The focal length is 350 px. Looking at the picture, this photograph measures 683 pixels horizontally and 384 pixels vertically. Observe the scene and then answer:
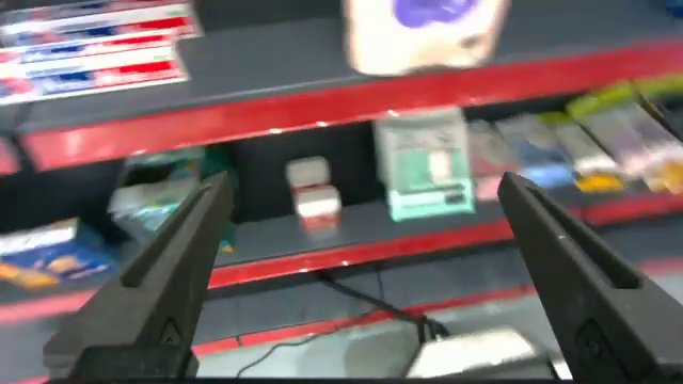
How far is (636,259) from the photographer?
40.47 inches

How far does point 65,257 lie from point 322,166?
0.47 metres

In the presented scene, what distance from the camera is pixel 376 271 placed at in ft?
3.38

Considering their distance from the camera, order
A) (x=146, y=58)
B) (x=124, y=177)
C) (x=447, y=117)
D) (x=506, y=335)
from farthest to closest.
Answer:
(x=506, y=335) > (x=447, y=117) > (x=124, y=177) > (x=146, y=58)

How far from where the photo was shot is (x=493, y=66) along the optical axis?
0.38 metres

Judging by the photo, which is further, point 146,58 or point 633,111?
point 633,111

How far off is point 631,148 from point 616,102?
0.12m

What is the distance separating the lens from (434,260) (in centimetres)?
104.8

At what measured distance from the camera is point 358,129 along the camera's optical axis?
2.432ft

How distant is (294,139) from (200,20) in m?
0.32

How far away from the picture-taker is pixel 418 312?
3.276 ft

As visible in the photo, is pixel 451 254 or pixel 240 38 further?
pixel 451 254

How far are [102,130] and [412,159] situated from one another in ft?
1.68

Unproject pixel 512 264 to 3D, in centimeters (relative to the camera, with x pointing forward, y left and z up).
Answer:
(104.5, -51.8, -19.6)

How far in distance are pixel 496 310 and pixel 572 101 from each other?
60.5 cm

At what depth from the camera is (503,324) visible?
1.01m

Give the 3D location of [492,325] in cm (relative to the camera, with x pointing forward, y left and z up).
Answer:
(101.2, -44.3, -36.9)

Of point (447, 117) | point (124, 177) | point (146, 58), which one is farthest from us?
point (447, 117)

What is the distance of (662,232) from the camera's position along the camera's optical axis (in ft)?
3.53

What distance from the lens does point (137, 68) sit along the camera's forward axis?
368mm

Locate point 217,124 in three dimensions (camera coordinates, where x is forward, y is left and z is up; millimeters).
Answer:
(376, 131, 79)

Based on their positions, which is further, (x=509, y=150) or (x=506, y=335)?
(x=506, y=335)

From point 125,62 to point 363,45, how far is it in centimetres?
24.5
